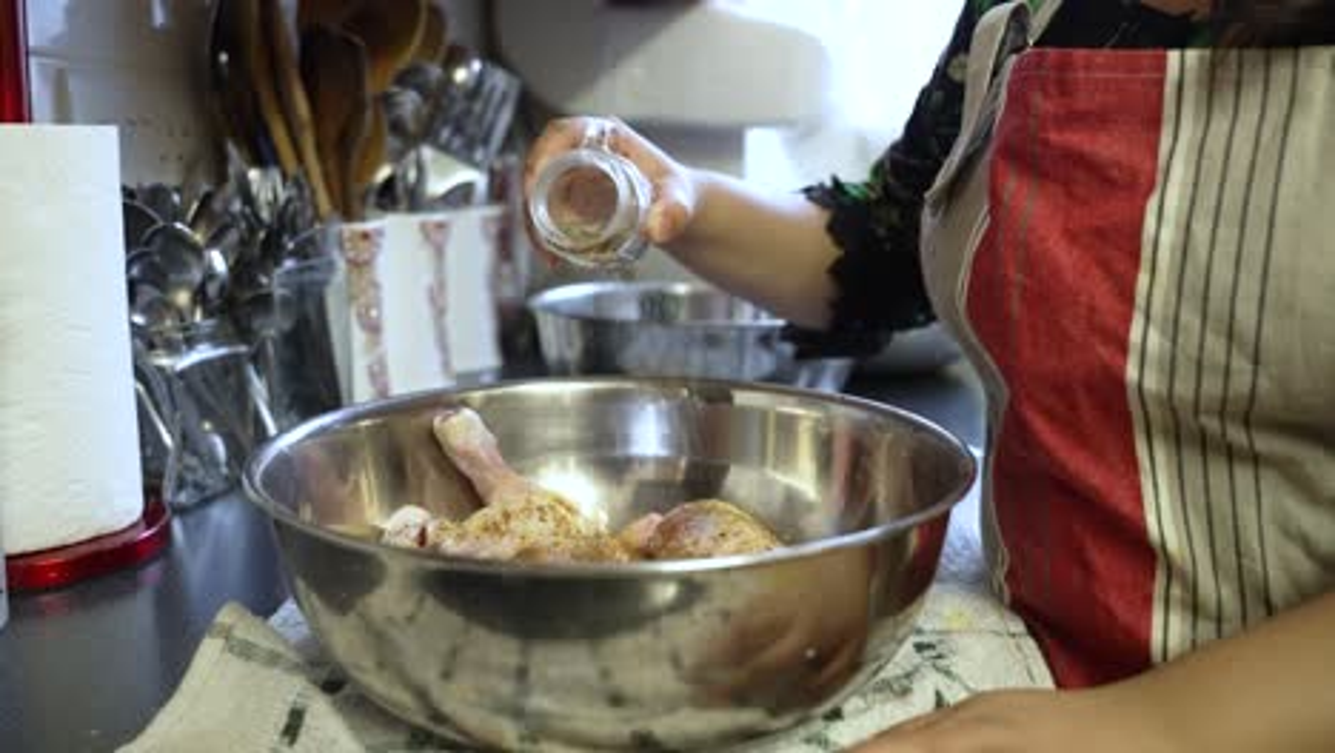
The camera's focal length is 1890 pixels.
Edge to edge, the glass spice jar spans 0.06 m.
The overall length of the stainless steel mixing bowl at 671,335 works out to 0.22 m.
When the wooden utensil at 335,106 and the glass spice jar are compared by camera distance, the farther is the wooden utensil.
